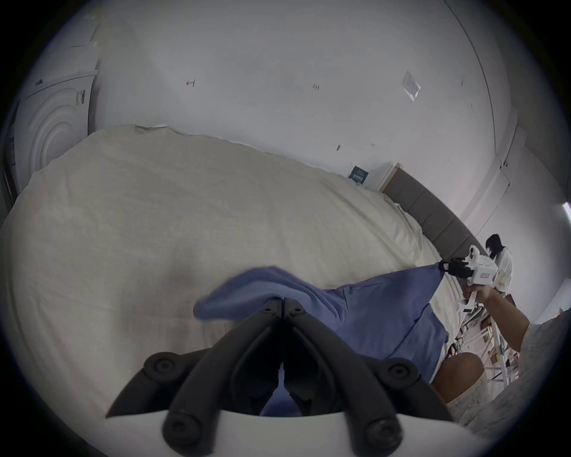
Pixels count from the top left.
From where the camera stands, is the surface at [372, 166] or the surface at [382, 214] closer? Tell me briefly.
Answer:
That's the surface at [382, 214].
Can you tell me whether the surface at [302, 106] or the surface at [156, 190] is closer to the camera? Tell me briefly.
Answer:
The surface at [156, 190], I think.
The surface at [407, 178] is how far from the camera, in millimetres? Tell me briefly.
Answer:
Looks like 1073 mm.
Please determine whether the surface at [324, 368] is closer to the camera than the surface at [231, 241]. (yes/no)
Answer:
Yes
How long would a straight line from the surface at [407, 178] to the surface at [372, 166] be, in millimetres? Tell me briefly.
Answer:
313 mm or so.
how far apart the surface at [302, 106] and the surface at [156, 190]
(in millimetres) Tell me briefly.
Answer:
Roughly 871 mm in a straight line.
